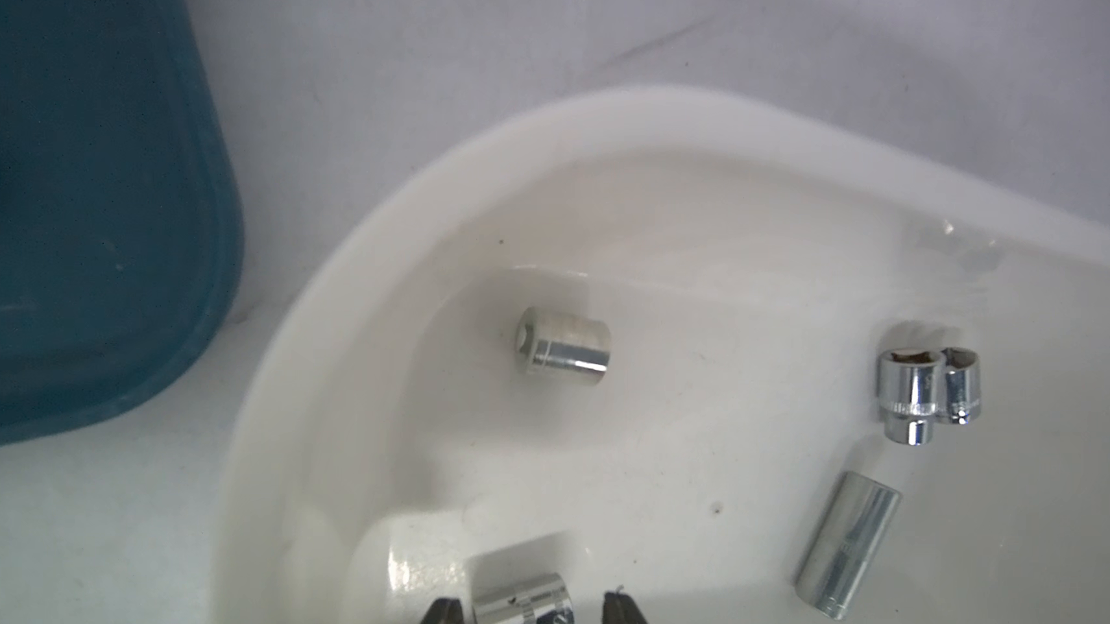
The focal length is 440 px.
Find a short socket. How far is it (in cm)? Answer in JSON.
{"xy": [563, 347], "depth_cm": 11.0}
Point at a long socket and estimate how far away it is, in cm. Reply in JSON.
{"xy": [847, 545], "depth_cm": 15.3}
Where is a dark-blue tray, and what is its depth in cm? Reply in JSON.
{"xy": [78, 245], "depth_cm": 8.0}
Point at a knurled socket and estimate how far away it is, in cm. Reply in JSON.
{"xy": [524, 623], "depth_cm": 12.1}
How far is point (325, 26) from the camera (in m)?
0.086
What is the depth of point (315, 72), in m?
0.087
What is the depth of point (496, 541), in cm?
12.1
